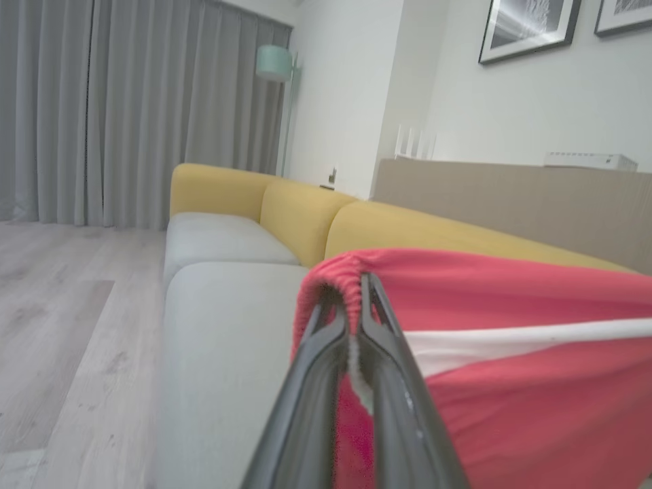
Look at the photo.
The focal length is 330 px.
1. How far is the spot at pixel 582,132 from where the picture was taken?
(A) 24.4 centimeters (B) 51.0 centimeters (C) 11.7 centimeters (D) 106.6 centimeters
(D)
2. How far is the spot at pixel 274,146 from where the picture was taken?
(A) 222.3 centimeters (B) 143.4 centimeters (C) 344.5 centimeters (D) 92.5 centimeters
(C)
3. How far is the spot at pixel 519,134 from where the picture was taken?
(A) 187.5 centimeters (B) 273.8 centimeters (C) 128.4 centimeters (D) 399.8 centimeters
(C)
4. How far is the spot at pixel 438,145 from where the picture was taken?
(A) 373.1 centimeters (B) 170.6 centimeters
(B)
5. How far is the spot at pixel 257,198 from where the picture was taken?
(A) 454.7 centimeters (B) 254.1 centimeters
(B)
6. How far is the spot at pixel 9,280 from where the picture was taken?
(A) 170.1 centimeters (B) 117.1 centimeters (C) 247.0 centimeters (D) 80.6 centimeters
(A)
